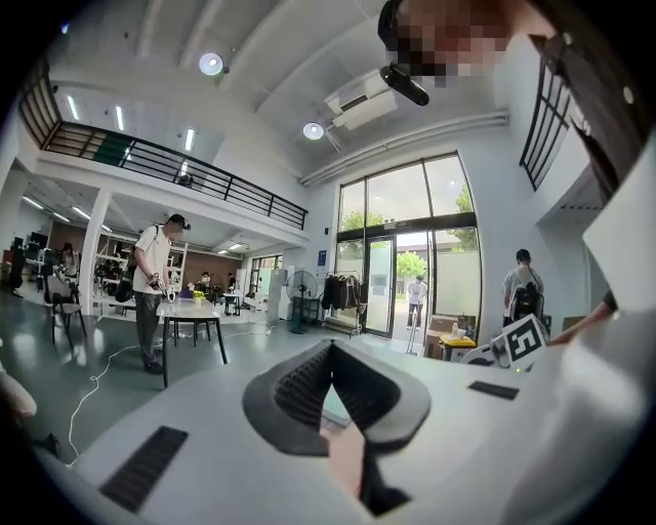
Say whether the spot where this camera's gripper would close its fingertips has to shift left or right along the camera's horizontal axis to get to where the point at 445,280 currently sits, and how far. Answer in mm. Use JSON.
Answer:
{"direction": "right", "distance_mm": 2399}

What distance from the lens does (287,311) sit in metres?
4.544

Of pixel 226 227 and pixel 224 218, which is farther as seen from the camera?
pixel 226 227

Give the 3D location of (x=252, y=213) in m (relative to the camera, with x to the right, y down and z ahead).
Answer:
(-1.913, -1.252, 3.609)

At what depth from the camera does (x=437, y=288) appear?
9.169 ft

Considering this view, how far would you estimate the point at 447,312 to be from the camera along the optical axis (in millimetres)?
2591

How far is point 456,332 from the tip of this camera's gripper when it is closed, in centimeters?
237.5

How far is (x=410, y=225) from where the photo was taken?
10.707 ft

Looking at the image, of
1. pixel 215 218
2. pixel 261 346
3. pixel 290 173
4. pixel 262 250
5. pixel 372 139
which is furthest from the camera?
pixel 262 250

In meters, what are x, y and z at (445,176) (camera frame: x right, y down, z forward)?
(2.793, -2.051, 2.873)

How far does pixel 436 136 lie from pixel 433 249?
2824mm

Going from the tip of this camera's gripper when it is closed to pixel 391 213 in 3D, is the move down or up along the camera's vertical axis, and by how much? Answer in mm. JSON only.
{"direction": "up", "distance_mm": 1307}

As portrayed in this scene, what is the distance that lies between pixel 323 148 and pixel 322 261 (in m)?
3.972

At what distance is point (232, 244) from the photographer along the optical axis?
5331 millimetres

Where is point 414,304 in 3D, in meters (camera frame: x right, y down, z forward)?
(1.900, 0.904, 3.072)

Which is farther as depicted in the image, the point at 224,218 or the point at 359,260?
the point at 359,260

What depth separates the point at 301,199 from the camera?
522.3 cm

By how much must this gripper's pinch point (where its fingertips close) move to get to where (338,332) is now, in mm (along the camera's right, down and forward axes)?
(262, 1685, 3529)

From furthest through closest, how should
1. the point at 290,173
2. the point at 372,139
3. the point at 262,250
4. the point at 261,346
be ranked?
the point at 262,250 → the point at 290,173 → the point at 372,139 → the point at 261,346

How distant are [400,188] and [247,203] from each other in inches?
159.89

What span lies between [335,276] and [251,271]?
482.2cm

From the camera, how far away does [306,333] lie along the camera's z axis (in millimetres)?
3468

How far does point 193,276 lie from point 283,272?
4.656 m

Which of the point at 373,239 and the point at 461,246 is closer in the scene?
the point at 461,246

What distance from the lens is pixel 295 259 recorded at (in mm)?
5304

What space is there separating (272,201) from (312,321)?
372.0cm

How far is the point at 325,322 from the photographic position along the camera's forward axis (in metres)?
4.160
